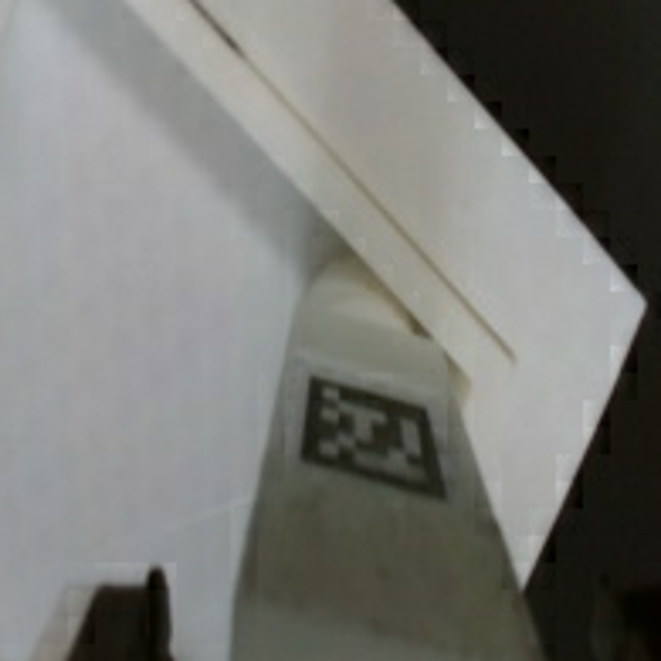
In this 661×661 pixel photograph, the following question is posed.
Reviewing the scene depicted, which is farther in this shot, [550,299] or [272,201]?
[272,201]

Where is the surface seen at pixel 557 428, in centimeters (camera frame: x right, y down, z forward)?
(5.3, 1.3, 12.3)

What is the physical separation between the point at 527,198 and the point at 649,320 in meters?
0.056

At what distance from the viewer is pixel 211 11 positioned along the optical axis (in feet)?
0.361

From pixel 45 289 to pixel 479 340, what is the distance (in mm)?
114

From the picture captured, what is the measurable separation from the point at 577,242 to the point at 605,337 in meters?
0.014

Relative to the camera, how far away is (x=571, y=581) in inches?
6.17

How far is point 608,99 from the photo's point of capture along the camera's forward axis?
136 mm

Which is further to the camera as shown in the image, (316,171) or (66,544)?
(66,544)

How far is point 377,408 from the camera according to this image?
0.088 m

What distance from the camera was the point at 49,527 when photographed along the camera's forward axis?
0.158 m

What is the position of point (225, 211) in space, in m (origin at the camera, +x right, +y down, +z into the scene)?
(-0.028, -0.018, 0.142)

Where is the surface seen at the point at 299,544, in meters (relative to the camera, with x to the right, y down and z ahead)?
(-0.004, 0.014, 0.061)

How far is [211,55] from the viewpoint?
0.364 feet

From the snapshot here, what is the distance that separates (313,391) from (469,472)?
0.097ft

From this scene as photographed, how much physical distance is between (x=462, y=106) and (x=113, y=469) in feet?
0.363

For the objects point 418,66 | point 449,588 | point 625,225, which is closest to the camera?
point 449,588

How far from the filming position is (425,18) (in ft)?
0.441

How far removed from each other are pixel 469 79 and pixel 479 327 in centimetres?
4.0

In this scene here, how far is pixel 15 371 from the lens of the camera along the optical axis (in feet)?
0.496

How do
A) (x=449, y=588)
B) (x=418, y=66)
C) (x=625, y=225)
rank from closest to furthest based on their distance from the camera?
(x=449, y=588), (x=418, y=66), (x=625, y=225)

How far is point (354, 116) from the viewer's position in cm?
11.2
